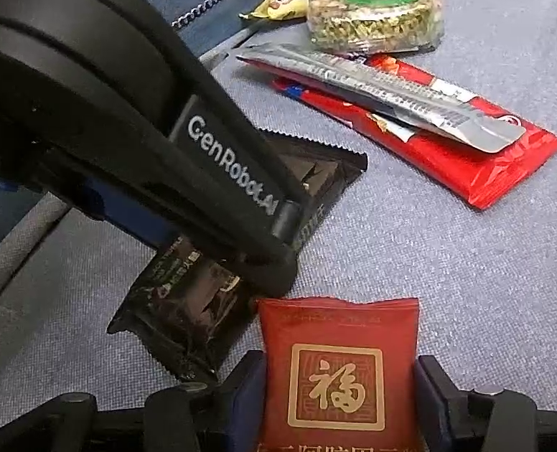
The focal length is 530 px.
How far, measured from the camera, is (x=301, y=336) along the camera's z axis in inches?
5.14

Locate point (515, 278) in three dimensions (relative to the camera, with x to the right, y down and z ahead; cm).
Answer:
(8.7, 1.9, 18.3)

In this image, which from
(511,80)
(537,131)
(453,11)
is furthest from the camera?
(453,11)

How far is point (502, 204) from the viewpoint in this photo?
0.683 feet

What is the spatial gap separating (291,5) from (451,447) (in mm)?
307

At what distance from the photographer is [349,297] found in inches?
7.57

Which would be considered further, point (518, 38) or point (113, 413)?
point (518, 38)

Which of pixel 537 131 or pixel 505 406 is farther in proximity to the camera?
pixel 537 131

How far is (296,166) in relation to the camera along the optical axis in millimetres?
230

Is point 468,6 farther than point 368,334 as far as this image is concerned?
Yes

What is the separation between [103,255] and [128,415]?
0.15 metres

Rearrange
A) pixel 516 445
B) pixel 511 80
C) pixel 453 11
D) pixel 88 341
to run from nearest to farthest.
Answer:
pixel 516 445, pixel 88 341, pixel 511 80, pixel 453 11

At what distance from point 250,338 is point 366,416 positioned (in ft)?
0.24

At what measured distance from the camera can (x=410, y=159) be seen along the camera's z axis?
23.1 centimetres

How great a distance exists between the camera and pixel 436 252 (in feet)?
0.65

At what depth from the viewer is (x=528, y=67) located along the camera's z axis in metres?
0.27

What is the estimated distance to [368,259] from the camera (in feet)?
0.66

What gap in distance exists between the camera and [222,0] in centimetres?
32.9

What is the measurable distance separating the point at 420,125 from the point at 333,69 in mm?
62

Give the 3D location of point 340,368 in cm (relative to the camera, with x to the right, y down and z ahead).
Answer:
(1.5, 3.4, 12.6)

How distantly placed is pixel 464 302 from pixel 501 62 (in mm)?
162

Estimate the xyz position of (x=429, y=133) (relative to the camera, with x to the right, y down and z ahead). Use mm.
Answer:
(67, -42, 231)

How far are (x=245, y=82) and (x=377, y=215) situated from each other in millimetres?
134
